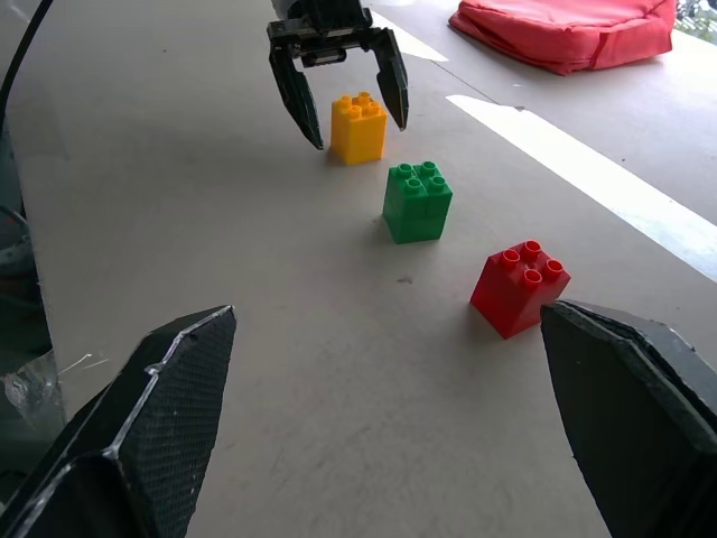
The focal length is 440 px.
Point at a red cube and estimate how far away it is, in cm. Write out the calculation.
Pixel: (521, 279)
Edges: (486, 317), (548, 256)
Apparent span = √((548 - 486)² + (317 - 256)²) = 87 px
Actual span ≈ 4.5 cm
Depth = focal length · actual span / apparent span = 440 · 4.5 / 87 = 22.8 cm
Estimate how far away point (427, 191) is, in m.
0.252
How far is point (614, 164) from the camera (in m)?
0.351
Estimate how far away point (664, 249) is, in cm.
28.3
